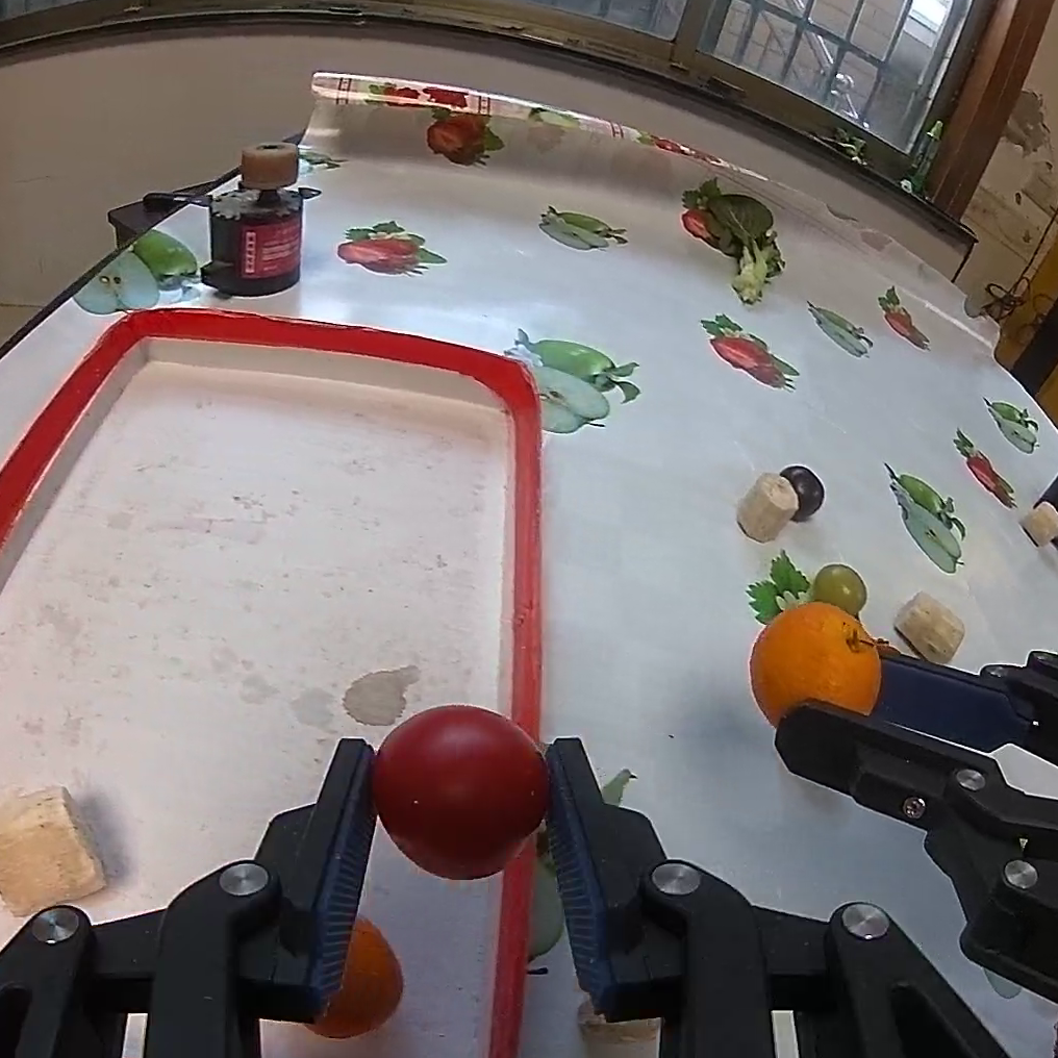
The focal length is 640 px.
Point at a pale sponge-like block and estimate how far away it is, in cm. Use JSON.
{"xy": [41, 856], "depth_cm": 13.3}
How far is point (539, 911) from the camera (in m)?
0.18
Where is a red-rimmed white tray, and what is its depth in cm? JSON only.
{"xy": [243, 518], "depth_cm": 24.2}
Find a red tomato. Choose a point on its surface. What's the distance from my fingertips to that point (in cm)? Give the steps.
Where the fingertips would meet: at (455, 759), depth ≈ 13.1 cm
Red tomato: at (457, 776), depth ≈ 10.6 cm
Ahead = object depth - fingertip depth = 10.6 - 13.1 = -2.5 cm
Right of the fingertips ≈ 0.0 cm
Down from the fingertips ≈ -0.4 cm
Straight-line distance = √(ahead² + right² + down²) = √((-2.5)² + 0.0² + (-0.4)²) = 2.5 cm
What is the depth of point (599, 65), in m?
0.93
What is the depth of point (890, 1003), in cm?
5.1
